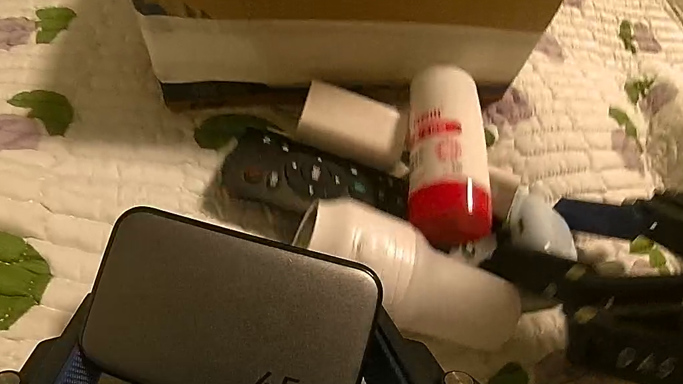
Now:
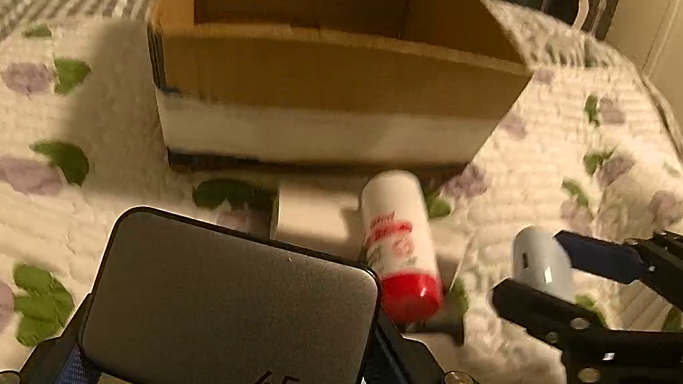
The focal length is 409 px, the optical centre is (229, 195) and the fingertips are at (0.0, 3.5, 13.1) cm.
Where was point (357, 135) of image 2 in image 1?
[379, 48]
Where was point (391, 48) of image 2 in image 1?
out of view
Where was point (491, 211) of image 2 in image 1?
[539, 139]
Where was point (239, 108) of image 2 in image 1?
[236, 23]
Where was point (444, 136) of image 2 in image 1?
[481, 48]
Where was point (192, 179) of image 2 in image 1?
[193, 117]
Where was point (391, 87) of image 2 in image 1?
out of view
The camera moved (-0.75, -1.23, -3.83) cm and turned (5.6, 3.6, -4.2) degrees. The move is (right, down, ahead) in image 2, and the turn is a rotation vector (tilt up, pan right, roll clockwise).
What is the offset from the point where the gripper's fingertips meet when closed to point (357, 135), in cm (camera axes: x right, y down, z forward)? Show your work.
Match in image 1: (379, 48)
Lens distortion: too large to triangulate
Estimated depth ≈ 21.9 cm
Right of the camera ≈ 7.1 cm
Down from the camera ≈ -3.4 cm
From the fingertips = (right, down, depth) - fingertips = (7.1, -3.4, 21.9) - (0.0, 3.5, 13.1) = (7.1, -6.9, 8.8) cm
Between the fingers? no
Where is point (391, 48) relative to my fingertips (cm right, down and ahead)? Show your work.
Match in image 1: out of view, so can't triangulate
Estimated depth ≈ 17.4 cm
Right of the camera ≈ 7.7 cm
Down from the camera ≈ -7.0 cm
From the fingertips = (right, down, depth) - fingertips = (7.7, -7.0, 17.4) - (0.0, 3.5, 13.1) = (7.7, -10.5, 4.3) cm
Between the fingers? no
